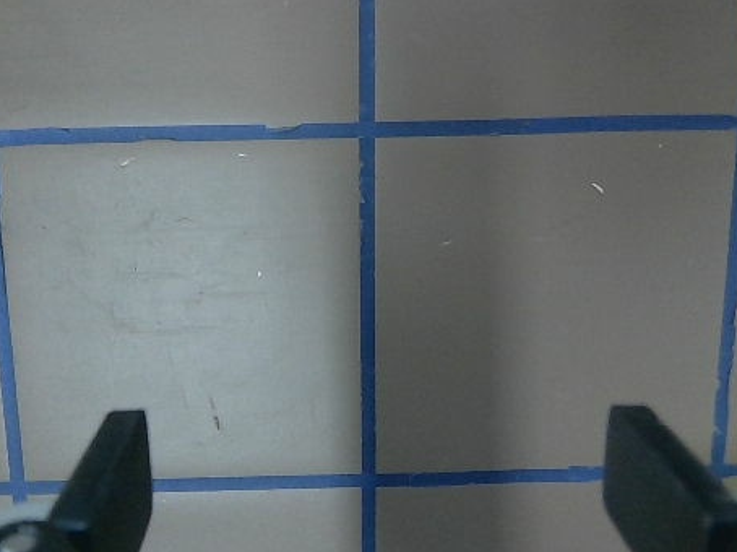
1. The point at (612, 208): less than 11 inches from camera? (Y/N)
N
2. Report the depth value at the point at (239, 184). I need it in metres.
0.477 metres
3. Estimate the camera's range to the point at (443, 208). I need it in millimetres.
490 millimetres
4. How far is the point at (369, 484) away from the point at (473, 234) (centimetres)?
18.6 centimetres
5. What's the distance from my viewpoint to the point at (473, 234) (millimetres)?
495 millimetres
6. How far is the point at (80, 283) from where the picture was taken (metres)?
0.484 metres
